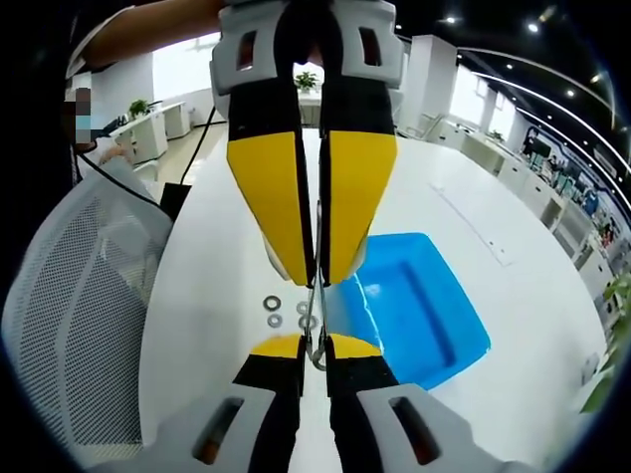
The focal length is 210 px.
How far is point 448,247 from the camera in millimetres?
309

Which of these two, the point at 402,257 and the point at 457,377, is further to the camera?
the point at 402,257

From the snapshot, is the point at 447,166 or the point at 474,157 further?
the point at 474,157

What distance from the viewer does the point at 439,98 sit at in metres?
3.052

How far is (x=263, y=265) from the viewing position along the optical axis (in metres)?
0.255

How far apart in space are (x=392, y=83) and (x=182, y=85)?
5136 millimetres

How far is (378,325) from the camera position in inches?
7.97

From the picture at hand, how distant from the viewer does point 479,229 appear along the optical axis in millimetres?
359

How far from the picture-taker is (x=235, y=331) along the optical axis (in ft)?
0.615

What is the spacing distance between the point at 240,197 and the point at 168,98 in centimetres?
499.2

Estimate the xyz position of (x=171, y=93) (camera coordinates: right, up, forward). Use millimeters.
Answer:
(-3114, 3115, 2949)

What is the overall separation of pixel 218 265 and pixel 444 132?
388.2 cm

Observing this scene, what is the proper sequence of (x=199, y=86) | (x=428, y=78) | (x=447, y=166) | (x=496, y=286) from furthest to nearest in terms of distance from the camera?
(x=199, y=86) > (x=428, y=78) > (x=447, y=166) > (x=496, y=286)

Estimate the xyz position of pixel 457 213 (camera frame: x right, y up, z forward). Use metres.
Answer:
(0.319, 0.053, 0.396)

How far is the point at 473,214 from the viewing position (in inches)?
15.89

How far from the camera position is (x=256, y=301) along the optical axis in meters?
0.217

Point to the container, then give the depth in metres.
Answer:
(426,316), 0.210 metres

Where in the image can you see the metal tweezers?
(315, 314)

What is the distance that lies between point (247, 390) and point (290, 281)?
0.617 ft
